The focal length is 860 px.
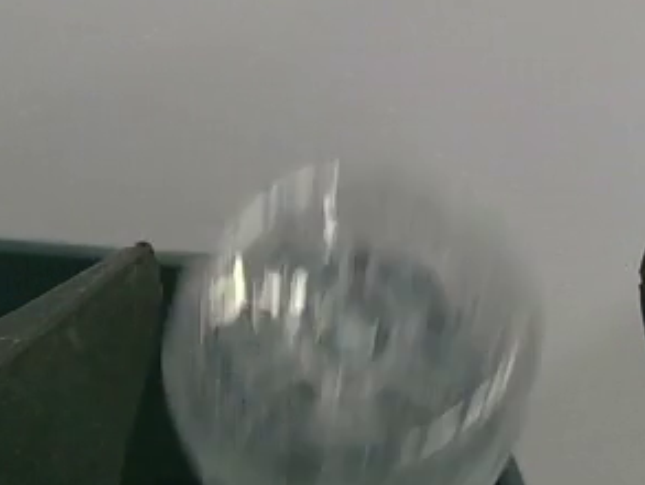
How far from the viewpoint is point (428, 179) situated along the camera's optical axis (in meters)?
0.462

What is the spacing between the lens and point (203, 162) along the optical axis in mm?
445

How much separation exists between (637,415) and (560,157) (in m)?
0.201

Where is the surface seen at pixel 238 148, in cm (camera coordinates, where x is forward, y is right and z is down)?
(44.4, -4.2, -4.8)

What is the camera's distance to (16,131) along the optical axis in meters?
0.428

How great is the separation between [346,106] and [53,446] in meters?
0.341

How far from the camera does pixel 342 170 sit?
455mm

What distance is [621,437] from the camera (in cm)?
56.6

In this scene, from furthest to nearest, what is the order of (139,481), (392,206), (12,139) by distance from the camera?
(139,481) → (392,206) → (12,139)

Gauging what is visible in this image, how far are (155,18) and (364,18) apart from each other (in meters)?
0.100

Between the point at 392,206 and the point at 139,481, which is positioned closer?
the point at 392,206

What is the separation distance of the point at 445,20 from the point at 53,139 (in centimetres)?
20.2

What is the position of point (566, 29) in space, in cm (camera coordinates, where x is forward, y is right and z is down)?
(42.9, 12.7, -11.0)

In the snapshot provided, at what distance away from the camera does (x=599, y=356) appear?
531 millimetres

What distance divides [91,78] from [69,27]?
0.085 ft

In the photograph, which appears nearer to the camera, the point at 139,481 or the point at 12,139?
the point at 12,139

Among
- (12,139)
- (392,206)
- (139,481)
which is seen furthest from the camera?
(139,481)

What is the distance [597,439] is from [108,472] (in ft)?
1.609

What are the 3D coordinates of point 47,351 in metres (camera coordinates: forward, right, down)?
(0.111, -0.033, 0.013)

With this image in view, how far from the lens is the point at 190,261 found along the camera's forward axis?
460 millimetres

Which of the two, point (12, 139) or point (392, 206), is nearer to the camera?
point (12, 139)

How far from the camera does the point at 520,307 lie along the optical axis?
1.666 feet

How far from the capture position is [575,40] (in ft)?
1.417
